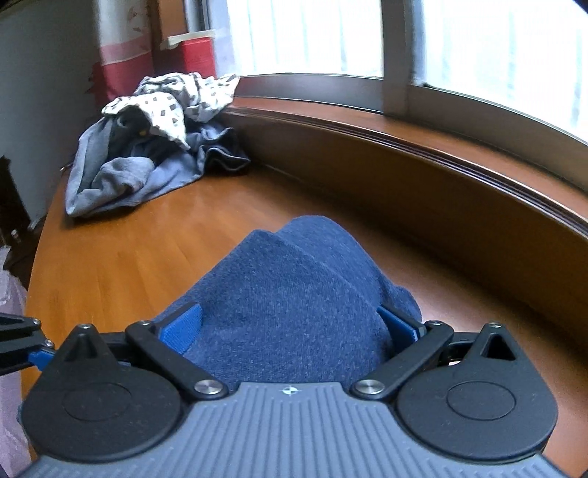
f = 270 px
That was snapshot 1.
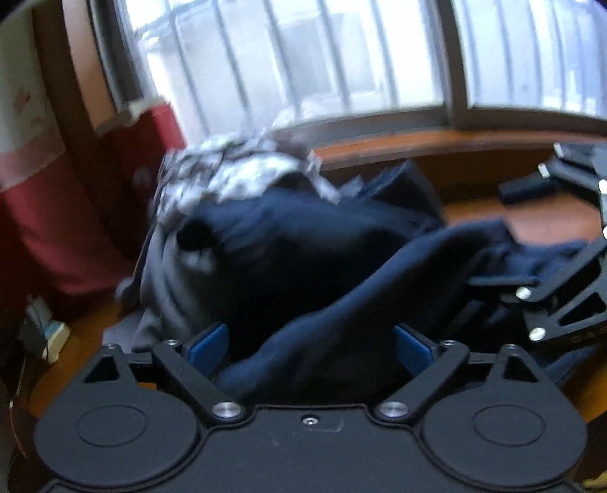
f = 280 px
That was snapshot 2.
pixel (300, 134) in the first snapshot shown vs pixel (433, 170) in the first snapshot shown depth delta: 118 mm
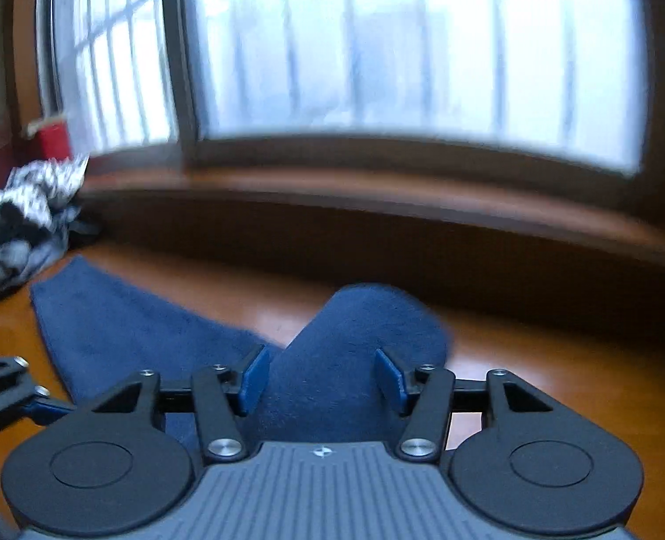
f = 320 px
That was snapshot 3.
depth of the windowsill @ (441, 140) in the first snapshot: 219 mm
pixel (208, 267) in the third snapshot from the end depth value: 248 mm
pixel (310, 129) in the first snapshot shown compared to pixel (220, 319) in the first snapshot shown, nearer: Pixel (220, 319) in the first snapshot shown
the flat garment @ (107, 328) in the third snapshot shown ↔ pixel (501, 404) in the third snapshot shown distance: 308 mm
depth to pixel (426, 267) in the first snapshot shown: 218 mm
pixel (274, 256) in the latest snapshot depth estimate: 369 mm
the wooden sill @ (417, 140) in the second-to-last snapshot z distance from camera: 522 mm
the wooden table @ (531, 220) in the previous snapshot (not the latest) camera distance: 383 mm
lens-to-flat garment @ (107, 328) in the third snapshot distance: 250 mm
